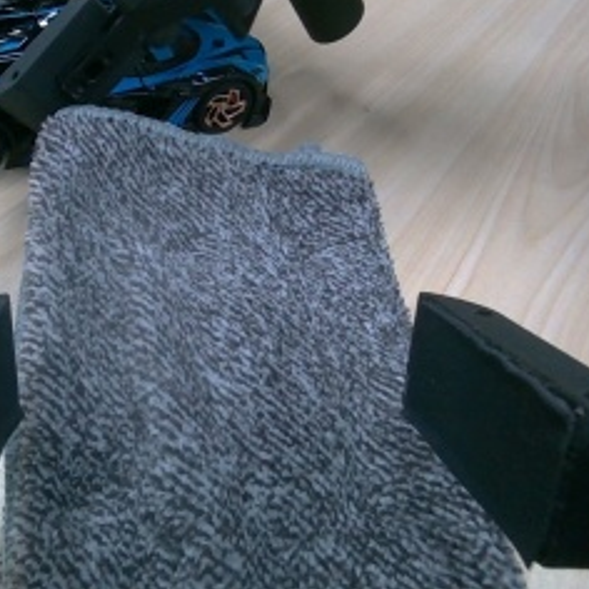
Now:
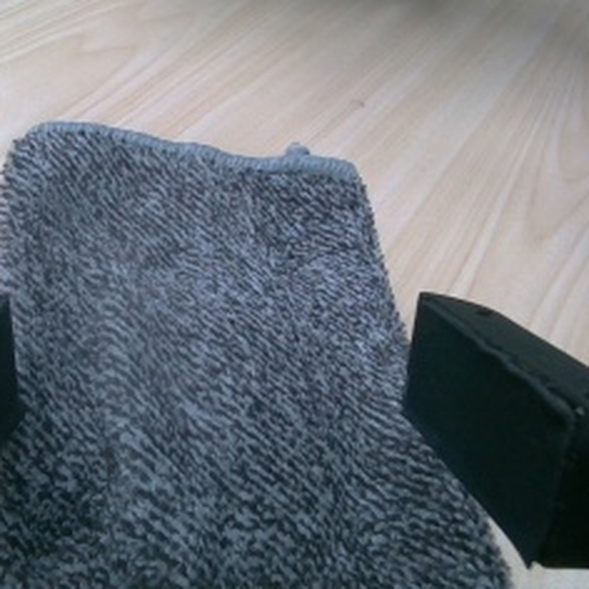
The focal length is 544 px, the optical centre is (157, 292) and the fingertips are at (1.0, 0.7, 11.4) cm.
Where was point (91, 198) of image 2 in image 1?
[116, 184]
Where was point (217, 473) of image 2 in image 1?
[238, 435]
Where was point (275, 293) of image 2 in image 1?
[289, 277]
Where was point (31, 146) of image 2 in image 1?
[62, 130]
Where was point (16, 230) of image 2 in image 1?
[48, 210]
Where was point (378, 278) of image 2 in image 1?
[384, 266]
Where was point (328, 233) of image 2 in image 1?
[337, 224]
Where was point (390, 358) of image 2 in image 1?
[396, 338]
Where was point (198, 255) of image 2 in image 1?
[216, 240]
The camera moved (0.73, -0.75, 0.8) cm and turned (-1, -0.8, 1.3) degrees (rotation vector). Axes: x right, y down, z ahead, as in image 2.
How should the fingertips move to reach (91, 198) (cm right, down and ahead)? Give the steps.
Match in image 1: (116, 184)
Lens distortion: small
Without the rotation = (116, 184) rotated by (1, 0.8, -1.3) degrees = (121, 175)
Shift in x = 121 - 91 = 30 px
Pixels from centre = 121 - 157 = -36 px
Depth = (focal length × move right - pixels from centre × move ahead) / shift = (544 × 0.73 - (-36) × 0.8) / 30 = (397.12 - (-28.8)) / 30 = 425.92 / 30 = 14.2 cm
Right of the camera = (x - centre x) × depth / focal length = (91 - 157) × 14.2 / 544 = -1.7 cm
Down from the camera = (y - centre y) × depth / focal length = (198 - 292) × 14.2 / 544 = -2.5 cm
Offset = (right, down, depth) - fingertips = (-1.7, -2.5, 14.2) - (1.0, 0.7, 11.4) = (-2.7, -3.2, 2.8) cm
Between the fingers? no
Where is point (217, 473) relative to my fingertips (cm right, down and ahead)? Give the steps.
Match in image 1: (238, 435)
Lens distortion: small
Without the rotation = (238, 435) rotated by (1, 0.8, -1.3) degrees = (249, 423)
Shift in y = 423 - 473 = -50 px
Pixels from centre = 423 - 292 = 131 px
Depth = (focal length × move down - pixels from centre × move ahead) / shift = (544 × (-0.75) - 131 × 0.8) / (-50) = (-408 - 104.8) / (-50) = -512.8 / (-50) = 10.3 cm
Right of the camera = (x - centre x) × depth / focal length = (217 - 157) × 10.3 / 544 = 1.1 cm
Down from the camera = (y - centre y) × depth / focal length = (473 - 292) × 10.3 / 544 = 3.4 cm
Offset = (right, down, depth) - fingertips = (1.1, 3.4, 10.3) - (1.0, 0.7, 11.4) = (0.1, 2.7, -1.1) cm
Between the fingers? no
